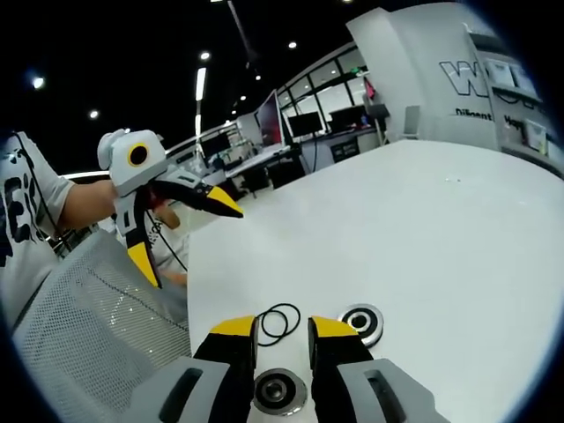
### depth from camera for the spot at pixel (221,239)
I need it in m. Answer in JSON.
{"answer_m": 0.408}

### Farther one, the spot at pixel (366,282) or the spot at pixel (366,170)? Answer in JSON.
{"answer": "spot at pixel (366,170)"}

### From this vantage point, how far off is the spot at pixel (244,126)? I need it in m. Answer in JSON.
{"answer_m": 4.195}

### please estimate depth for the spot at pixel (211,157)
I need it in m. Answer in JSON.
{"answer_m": 3.108}

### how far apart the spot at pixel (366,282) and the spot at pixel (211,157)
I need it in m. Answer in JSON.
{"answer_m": 3.505}

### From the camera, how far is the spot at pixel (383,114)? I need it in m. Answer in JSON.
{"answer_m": 1.748}

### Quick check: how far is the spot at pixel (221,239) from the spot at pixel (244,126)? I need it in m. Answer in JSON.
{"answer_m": 4.638}

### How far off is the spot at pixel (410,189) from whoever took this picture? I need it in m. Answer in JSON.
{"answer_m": 0.331}

